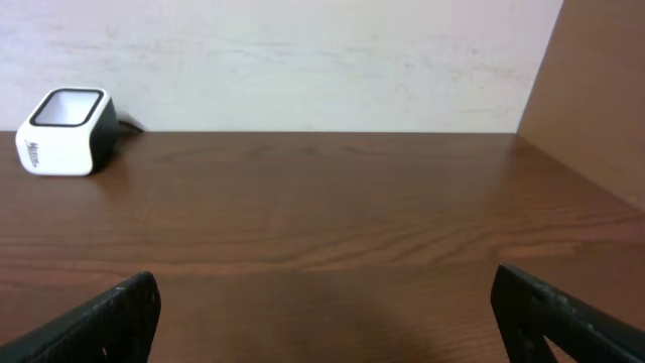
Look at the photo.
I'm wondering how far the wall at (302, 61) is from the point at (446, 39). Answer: I get 23.9 cm.
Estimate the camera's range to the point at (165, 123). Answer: Roughly 55.4 cm from the viewpoint.
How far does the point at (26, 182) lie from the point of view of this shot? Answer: The point at (26, 182) sits about 41.6 cm away.
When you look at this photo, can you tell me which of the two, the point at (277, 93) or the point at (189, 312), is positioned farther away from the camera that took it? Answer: the point at (277, 93)
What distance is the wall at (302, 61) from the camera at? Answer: Maybe 52.6 cm.
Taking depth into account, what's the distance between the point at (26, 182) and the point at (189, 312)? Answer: Roughly 32.8 cm in a straight line.
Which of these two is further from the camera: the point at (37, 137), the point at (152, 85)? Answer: Farther: the point at (152, 85)
